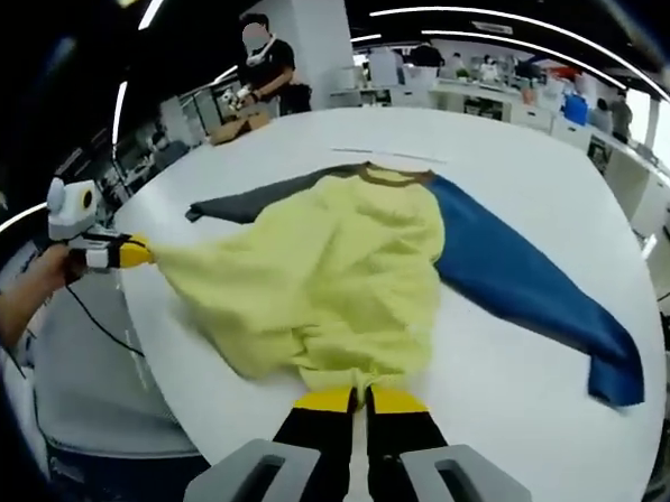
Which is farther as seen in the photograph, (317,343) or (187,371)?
(187,371)

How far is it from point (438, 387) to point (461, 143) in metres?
0.55

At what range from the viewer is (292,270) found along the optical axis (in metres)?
0.19

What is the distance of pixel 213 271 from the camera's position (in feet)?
0.64

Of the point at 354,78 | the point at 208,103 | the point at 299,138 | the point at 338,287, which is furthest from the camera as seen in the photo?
the point at 208,103

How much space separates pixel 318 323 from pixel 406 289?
7.1 cm

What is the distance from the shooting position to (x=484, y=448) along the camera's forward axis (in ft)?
0.31

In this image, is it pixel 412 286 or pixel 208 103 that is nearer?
pixel 412 286

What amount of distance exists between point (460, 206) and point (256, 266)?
0.26 metres

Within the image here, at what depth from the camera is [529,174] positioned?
0.35m

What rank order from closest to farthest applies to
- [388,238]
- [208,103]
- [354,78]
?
[388,238], [354,78], [208,103]

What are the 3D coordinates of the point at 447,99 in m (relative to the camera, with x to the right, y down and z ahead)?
(1.278, -1.888, 2.207)

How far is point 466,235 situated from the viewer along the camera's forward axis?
243mm

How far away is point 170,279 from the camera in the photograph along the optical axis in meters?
0.21

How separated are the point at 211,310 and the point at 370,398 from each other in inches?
5.98

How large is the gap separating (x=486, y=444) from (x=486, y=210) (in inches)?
11.13

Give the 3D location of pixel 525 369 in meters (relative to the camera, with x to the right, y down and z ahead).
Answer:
(0.145, 0.088, 0.121)

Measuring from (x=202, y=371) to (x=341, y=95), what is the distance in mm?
3132

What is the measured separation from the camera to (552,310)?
14.1 cm

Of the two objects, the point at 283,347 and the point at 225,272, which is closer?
the point at 283,347

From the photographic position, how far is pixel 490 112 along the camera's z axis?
3120 millimetres

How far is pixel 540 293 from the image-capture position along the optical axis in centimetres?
16.1

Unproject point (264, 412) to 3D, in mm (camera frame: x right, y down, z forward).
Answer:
(-61, 128, 154)
